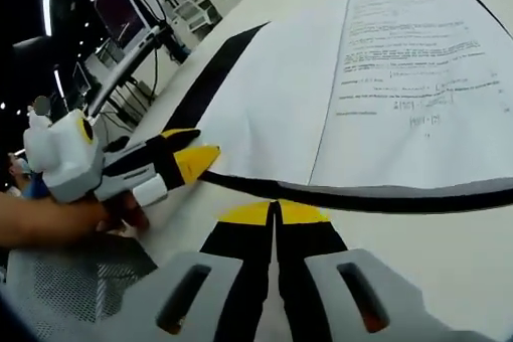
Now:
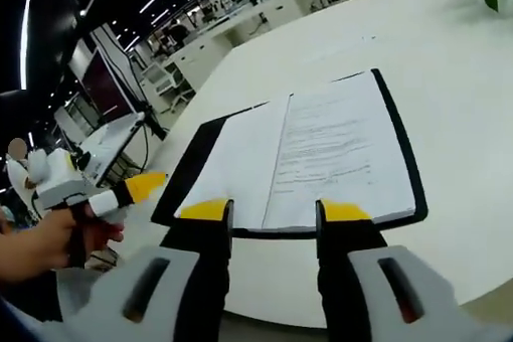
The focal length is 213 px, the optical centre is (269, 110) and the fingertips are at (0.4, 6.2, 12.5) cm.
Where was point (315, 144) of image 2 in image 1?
[401, 44]
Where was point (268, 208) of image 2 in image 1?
[323, 142]
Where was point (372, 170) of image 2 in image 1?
[504, 90]
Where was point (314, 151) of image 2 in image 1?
[402, 53]
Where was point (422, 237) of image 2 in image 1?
out of view
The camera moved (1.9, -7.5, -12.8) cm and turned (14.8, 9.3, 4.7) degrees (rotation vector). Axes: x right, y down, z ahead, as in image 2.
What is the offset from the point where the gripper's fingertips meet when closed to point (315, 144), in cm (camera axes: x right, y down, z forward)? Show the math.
Same point in image 1: (401, 44)
Lens distortion: too large to triangulate
Depth by eye: about 31.7 cm
Right of the camera: about 7.0 cm
Down from the camera: about 5.2 cm
Offset = (right, down, depth) - fingertips = (7.0, 5.2, 31.7) - (0.4, 6.2, 12.5) = (6.6, -1.0, 19.2) cm
Between the fingers? no
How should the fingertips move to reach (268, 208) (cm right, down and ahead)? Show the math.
Same point in image 1: (323, 142)
Lens distortion: small
Corrected for the turn = (323, 142) rotated by (-14.8, -9.3, -4.7) degrees = (295, 197)
Parallax in x = 295 - 268 = 27 px
Pixels from centre = 295 - 269 = 26 px
Depth = (focal length * move right - pixels from centre * move ahead) / parallax = (213 * 1.9 - 26 * (-12.8)) / 27 = (404.7 - (-332.8)) / 27 = 737.5 / 27 = 27.3 cm
Right of the camera: about -0.2 cm
Down from the camera: about 13.6 cm
Offset = (right, down, depth) - fingertips = (-0.2, 13.6, 27.3) - (0.4, 6.2, 12.5) = (-0.6, 7.4, 14.8) cm
Between the fingers? no
